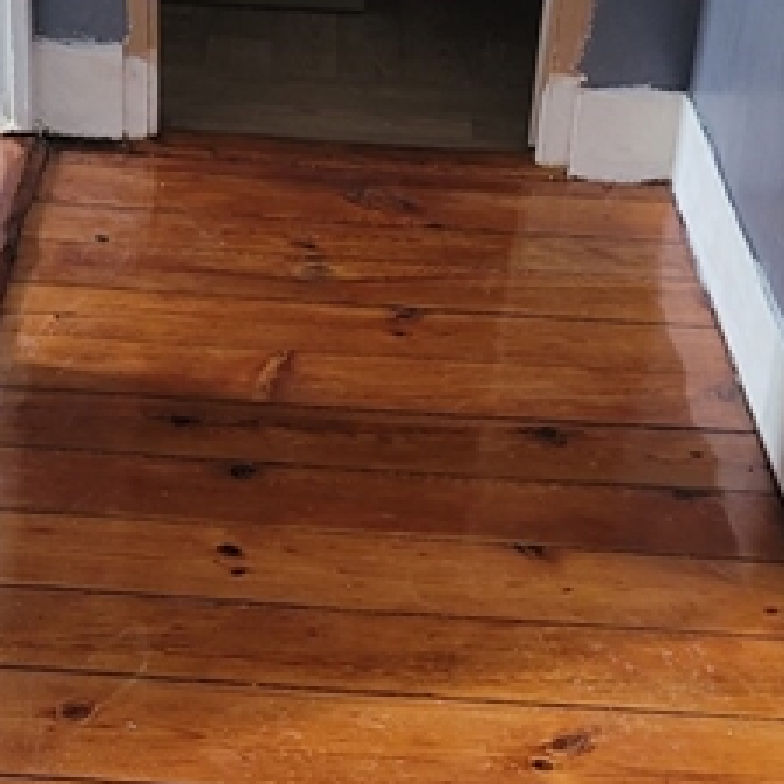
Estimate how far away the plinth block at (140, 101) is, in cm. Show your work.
Edge pixels: (140, 52), (140, 141)
Actual span ≈ 15.1 cm
Apparent span = 141 − 52 = 89 px
Focal length ≈ 2020 px
Distance from the camera = focal length × actual span / apparent span = 2020 × 15.1 / 89 = 342.7 cm
